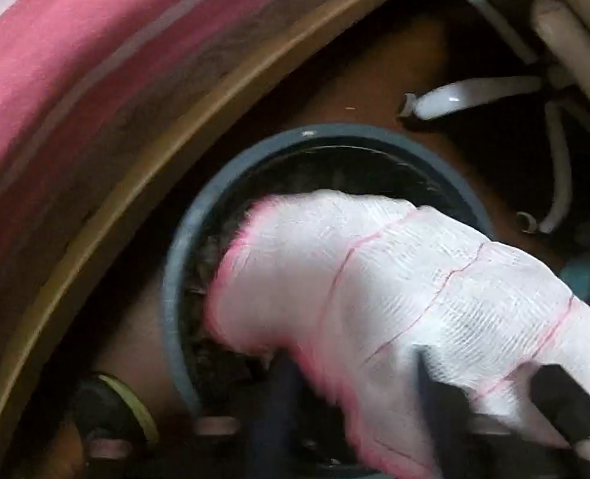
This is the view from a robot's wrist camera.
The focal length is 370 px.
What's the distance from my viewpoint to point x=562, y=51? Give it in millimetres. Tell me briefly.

Somewhere near 273 mm.

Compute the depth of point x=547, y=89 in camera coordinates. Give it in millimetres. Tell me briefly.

Somewhere near 546 mm.

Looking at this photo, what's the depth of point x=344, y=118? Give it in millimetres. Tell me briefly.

589 mm or so.

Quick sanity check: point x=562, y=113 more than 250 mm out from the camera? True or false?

True

